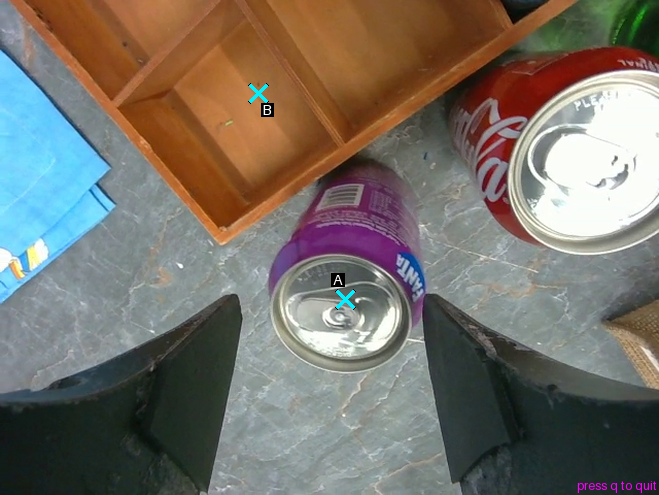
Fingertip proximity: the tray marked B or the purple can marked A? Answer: It would be the purple can.
